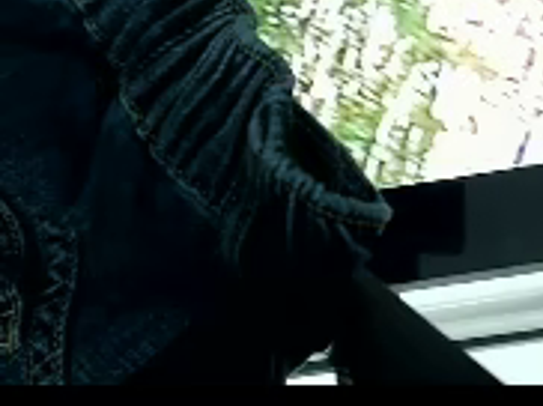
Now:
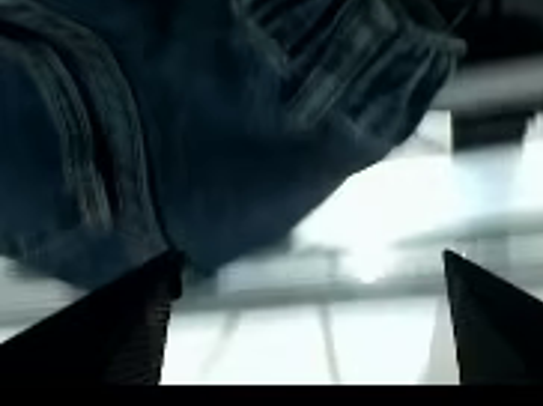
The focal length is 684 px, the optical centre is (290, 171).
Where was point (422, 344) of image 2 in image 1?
out of view
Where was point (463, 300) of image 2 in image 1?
on the gripper
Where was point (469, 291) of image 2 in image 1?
on the gripper
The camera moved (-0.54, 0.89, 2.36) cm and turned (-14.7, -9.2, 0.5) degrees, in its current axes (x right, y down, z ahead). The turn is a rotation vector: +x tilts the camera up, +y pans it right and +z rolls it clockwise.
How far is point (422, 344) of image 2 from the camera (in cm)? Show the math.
In image 1: out of view, so can't triangulate
Estimated depth ~ 30.0 cm
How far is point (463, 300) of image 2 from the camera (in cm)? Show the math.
In image 1: it moves with the camera, so can't triangulate
Estimated depth ~ 14.9 cm
